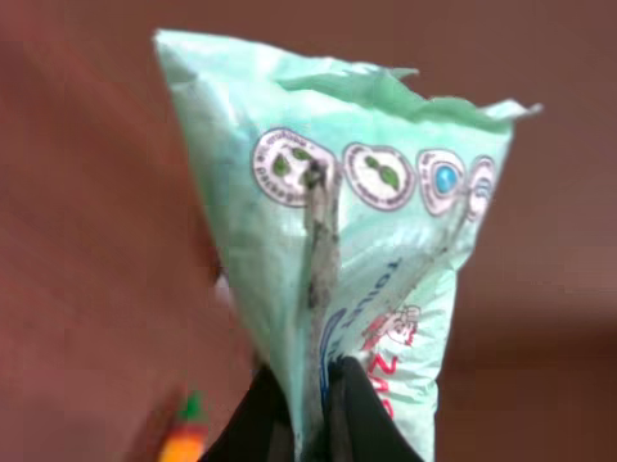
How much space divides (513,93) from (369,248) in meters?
0.508

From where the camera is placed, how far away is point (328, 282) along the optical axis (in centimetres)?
7.6

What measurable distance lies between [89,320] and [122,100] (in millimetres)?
315

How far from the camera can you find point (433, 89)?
0.511m

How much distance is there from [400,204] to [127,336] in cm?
50.0

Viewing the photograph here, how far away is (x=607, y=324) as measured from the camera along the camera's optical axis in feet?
2.629

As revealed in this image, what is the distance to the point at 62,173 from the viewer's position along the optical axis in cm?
49.4

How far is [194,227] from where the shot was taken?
0.652m

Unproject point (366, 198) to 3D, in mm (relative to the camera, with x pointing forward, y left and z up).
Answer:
(79, -11, 6)

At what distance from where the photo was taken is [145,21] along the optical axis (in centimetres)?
50.3

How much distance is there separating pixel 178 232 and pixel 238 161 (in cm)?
57.3

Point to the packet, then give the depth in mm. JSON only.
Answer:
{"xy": [348, 231], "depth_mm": 77}

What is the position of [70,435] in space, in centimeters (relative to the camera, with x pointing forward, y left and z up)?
(41.6, 23.9, -20.6)

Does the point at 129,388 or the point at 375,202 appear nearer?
the point at 375,202

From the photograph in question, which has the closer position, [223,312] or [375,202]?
[375,202]

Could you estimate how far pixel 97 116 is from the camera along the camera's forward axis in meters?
0.559

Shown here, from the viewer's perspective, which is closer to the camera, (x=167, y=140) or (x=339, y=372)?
(x=339, y=372)

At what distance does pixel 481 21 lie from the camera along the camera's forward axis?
1.460 feet
